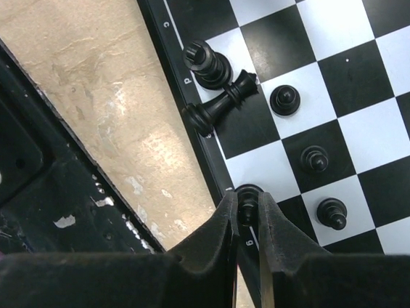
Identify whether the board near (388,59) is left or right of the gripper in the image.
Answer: right
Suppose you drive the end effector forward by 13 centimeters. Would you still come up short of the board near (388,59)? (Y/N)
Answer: N
